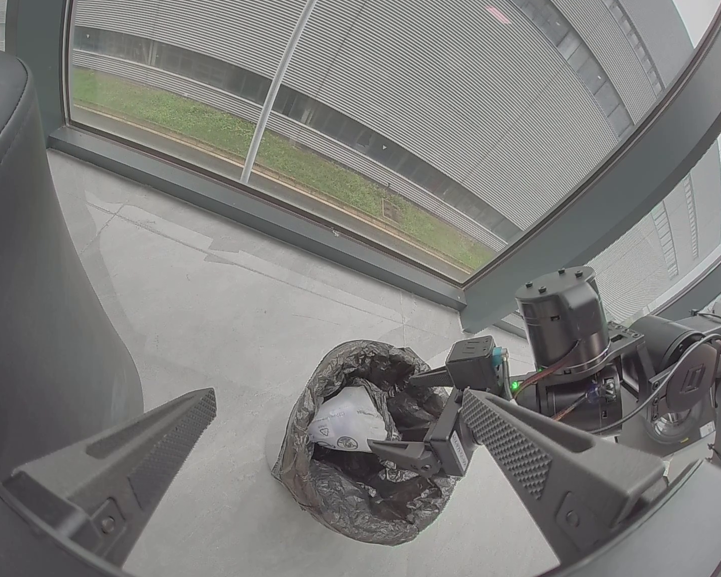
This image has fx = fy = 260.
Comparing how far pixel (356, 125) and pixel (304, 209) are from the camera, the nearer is pixel (356, 125).
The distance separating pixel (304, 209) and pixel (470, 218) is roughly 47 centimeters.
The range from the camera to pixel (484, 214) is 69 centimeters.
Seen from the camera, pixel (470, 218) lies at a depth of 70 centimeters.
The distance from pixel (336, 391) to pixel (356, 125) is 52 centimeters.
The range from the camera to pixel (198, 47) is 33 centimeters.
